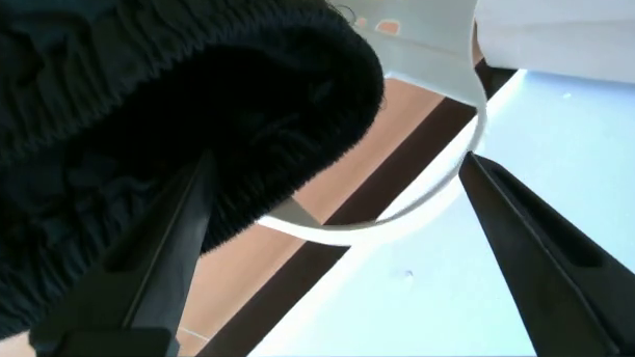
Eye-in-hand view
* **camera-to-point at 391,247 distance:** 57.5 centimeters.
* **distance from camera to the point at 530,40:** 60.2 centimeters.
* **lens-to-point at 249,344 distance:** 60.3 centimeters.
* **range the point at 435,278 to the point at 305,252:** 25.7 centimeters.
* **extra depth of the point at 305,252 over the point at 435,278:** 16.0 centimeters.
* **depth at the point at 325,264:** 62.1 centimeters.
